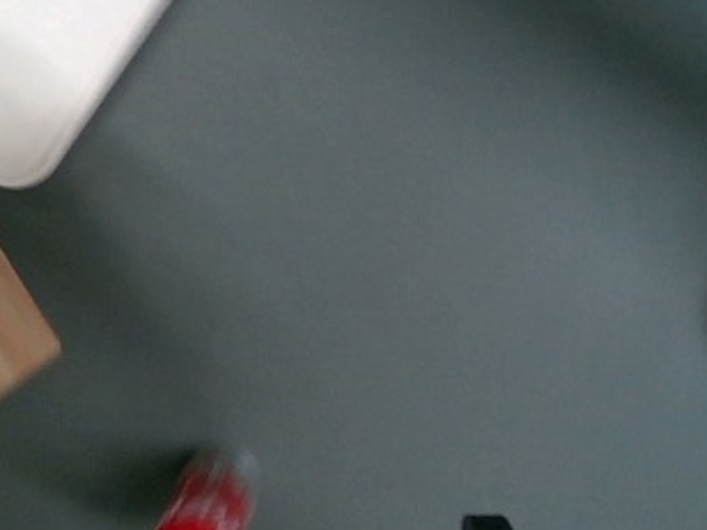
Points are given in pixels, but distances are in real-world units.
Can you measure pixel <653, 180> to pixel <448, 368>? 17.4 cm.
Need depth of pixel <97, 242> from the camera. 57.3 cm.
Estimate the true distance between pixel <182, 267> and pixel <97, 242>. 5.9 cm.
Give me the range from the camera to pixel <448, 368>. 59.1 cm.
Distance from pixel <648, 232> to pixel <304, 375>? 23.6 cm.
Looking at this photo, what's the depth of pixel <274, 157>? 56.7 cm.
Need depth of pixel <304, 375> from the camera. 59.0 cm.
please estimate depth for pixel <182, 267> 57.7 cm.
